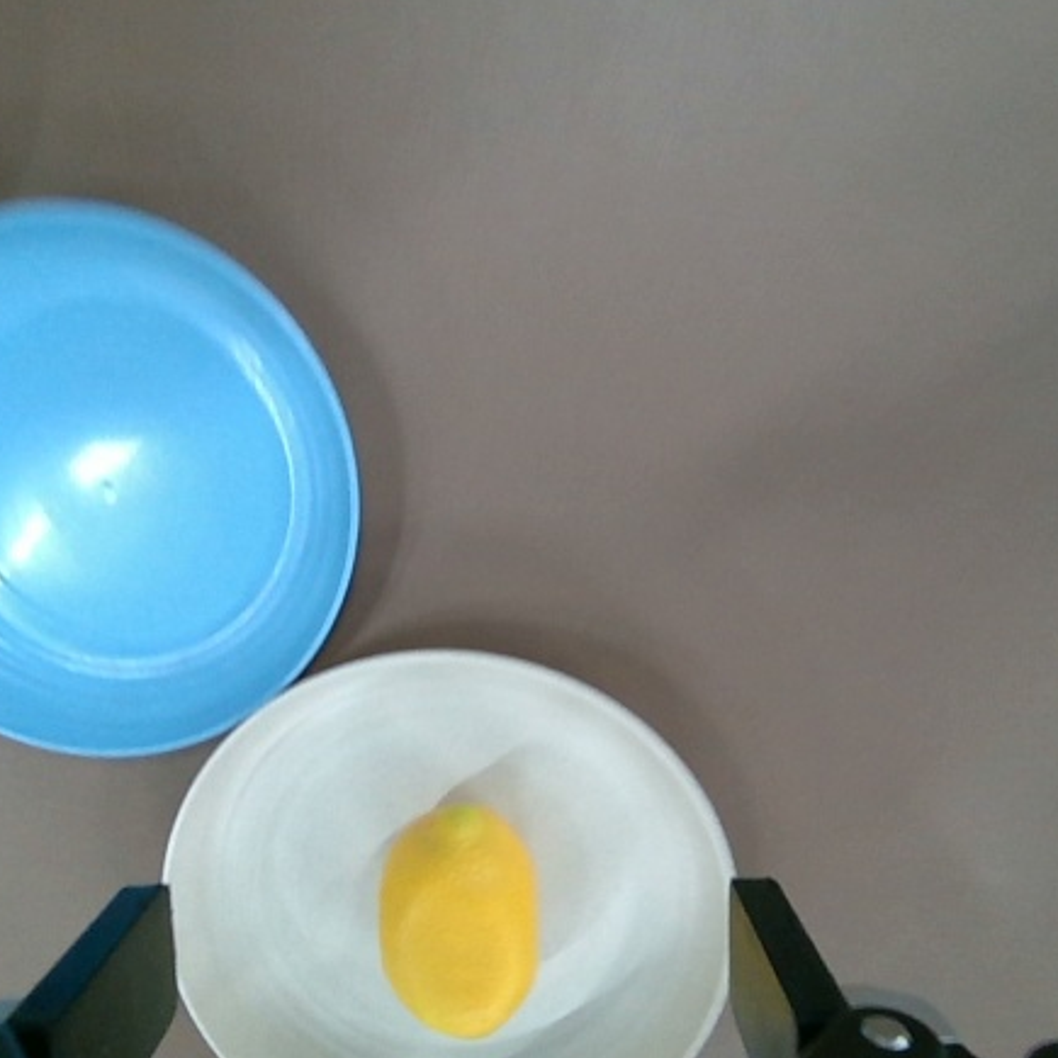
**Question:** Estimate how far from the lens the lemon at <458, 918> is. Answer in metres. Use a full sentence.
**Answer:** From where the picture was taken, the lemon at <458, 918> is about 0.325 m away.

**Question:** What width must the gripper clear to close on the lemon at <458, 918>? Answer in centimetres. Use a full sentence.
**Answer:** The width of the lemon at <458, 918> is 5.8 cm.

